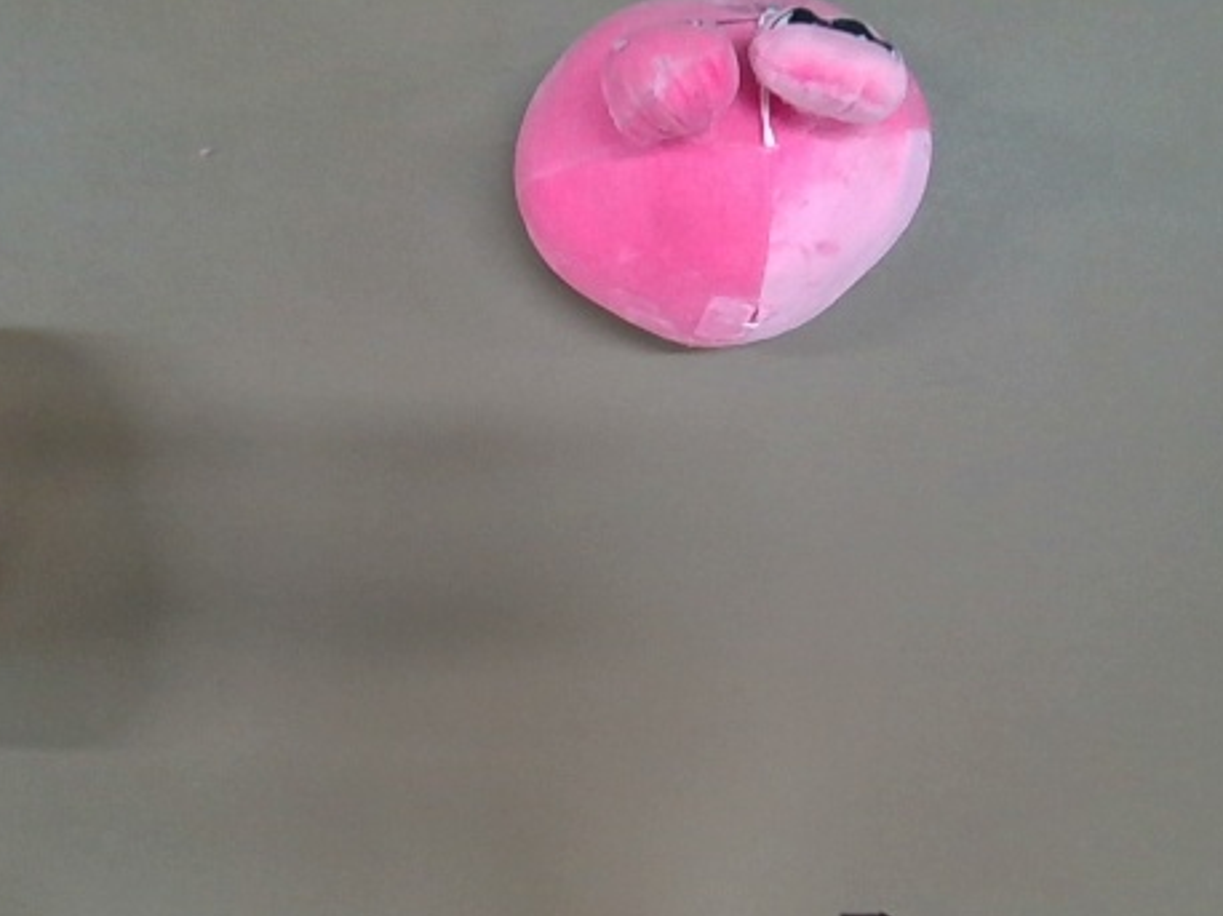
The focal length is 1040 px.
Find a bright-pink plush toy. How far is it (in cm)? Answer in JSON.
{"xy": [724, 145], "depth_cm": 40.4}
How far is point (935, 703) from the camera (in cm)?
62.0
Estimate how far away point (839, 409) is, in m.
0.57
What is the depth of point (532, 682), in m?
0.62
